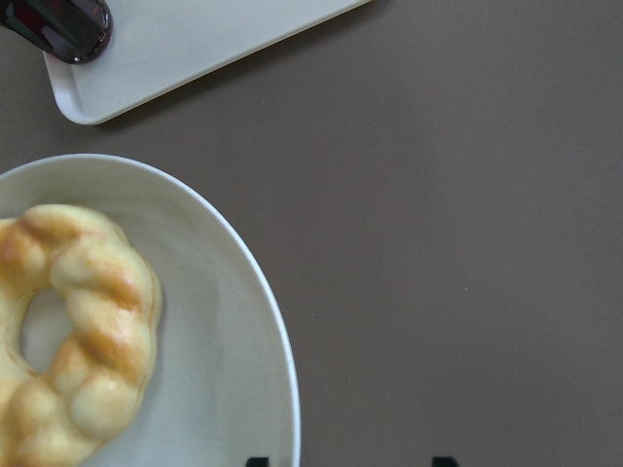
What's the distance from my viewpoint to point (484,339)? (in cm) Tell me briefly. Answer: From the viewpoint of this photo, point (484,339) is 31.2 cm away.
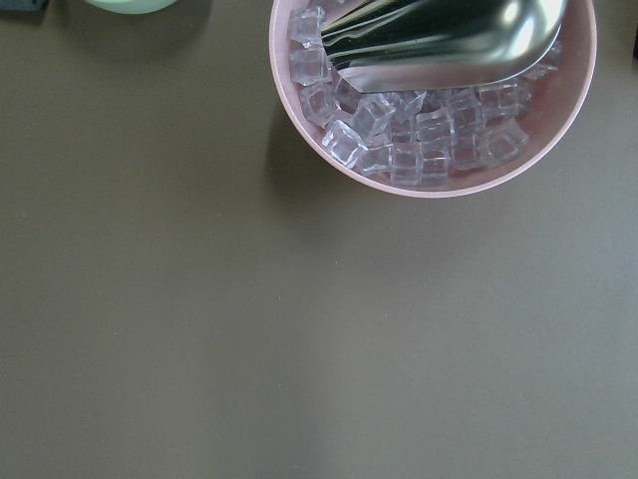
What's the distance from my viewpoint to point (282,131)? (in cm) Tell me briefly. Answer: From the viewpoint of this photo, point (282,131) is 38.2 cm away.
